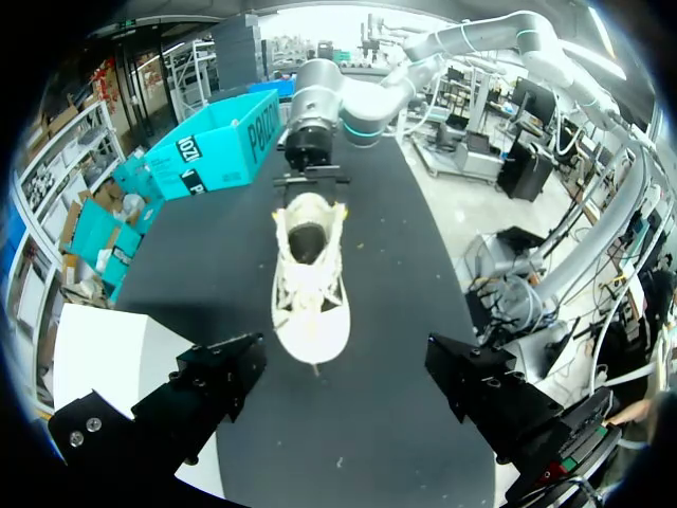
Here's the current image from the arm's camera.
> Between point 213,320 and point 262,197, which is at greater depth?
point 262,197
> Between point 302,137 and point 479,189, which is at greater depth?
point 479,189
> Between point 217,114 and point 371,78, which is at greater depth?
point 371,78
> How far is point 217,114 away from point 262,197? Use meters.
0.535 metres
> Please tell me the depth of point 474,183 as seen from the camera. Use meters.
1.852 metres
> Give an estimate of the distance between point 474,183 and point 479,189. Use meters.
0.096 metres
